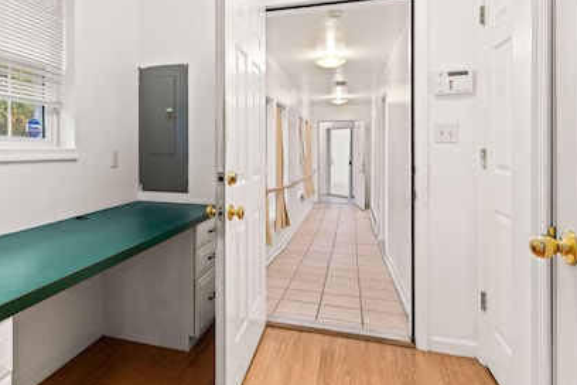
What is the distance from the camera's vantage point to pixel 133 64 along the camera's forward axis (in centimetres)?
244

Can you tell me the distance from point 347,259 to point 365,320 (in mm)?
1718

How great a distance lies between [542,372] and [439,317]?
4.79 feet

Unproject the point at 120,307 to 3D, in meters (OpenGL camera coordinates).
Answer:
(-1.07, -0.73, -2.29)

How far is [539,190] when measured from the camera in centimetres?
103

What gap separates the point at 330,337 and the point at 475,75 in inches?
69.9

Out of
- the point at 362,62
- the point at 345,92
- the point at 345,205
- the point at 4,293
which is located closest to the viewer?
the point at 4,293

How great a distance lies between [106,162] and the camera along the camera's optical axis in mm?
2200

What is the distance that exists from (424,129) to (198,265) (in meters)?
1.56

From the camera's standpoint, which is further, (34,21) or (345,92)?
(345,92)

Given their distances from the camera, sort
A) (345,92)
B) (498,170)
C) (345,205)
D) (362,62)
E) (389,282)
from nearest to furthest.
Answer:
(498,170), (389,282), (362,62), (345,92), (345,205)

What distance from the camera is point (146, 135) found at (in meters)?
2.51

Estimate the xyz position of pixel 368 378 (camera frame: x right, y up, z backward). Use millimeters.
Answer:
(382, -948, -2133)

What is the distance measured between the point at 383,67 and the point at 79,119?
175 inches

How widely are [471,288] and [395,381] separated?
27.1 inches

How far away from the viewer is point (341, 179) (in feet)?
41.5

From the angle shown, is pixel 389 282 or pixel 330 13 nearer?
pixel 330 13

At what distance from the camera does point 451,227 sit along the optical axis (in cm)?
238

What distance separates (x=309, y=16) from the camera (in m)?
3.22

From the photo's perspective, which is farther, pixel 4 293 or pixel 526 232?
pixel 526 232

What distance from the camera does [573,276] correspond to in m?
0.94

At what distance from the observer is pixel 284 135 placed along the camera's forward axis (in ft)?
18.1

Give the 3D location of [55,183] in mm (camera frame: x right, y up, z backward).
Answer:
(-1227, 47, -1794)
